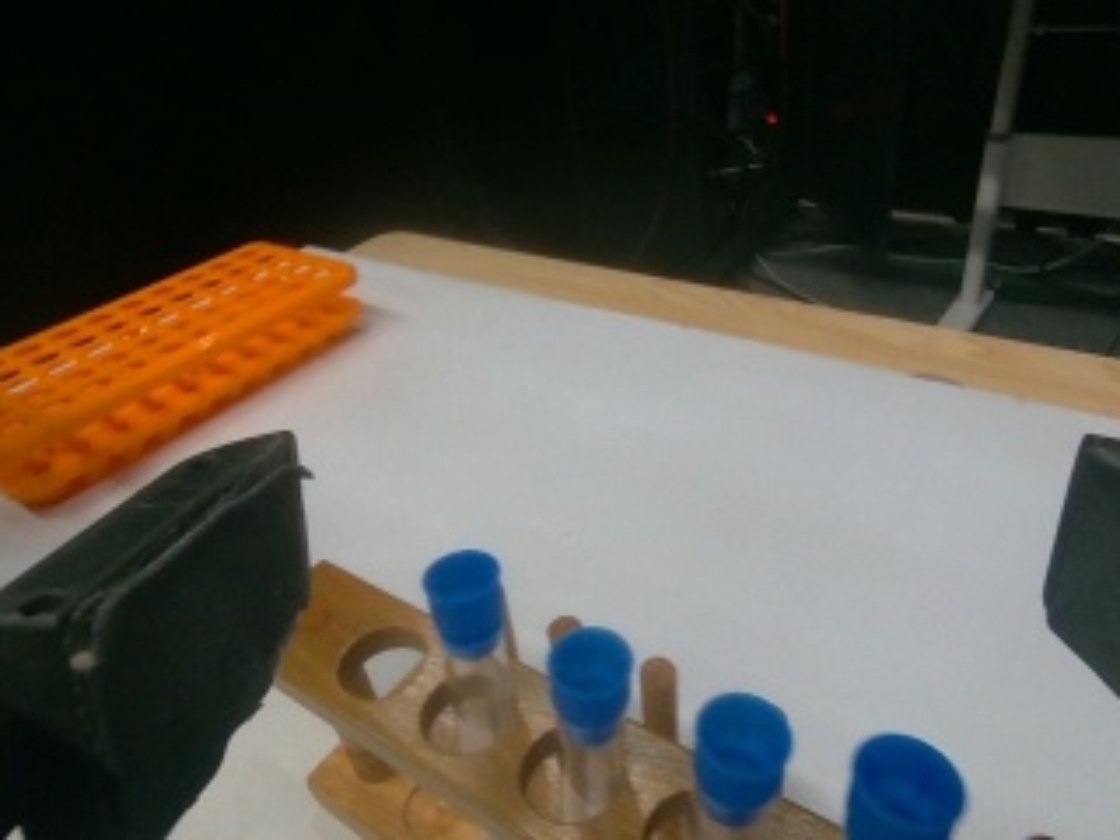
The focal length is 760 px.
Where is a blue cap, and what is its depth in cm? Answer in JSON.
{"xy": [743, 743], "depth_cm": 12.8}
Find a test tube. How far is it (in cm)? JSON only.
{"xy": [460, 579], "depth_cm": 15.8}
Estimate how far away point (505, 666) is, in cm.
17.1
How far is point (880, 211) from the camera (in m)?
1.677
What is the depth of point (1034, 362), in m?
0.456
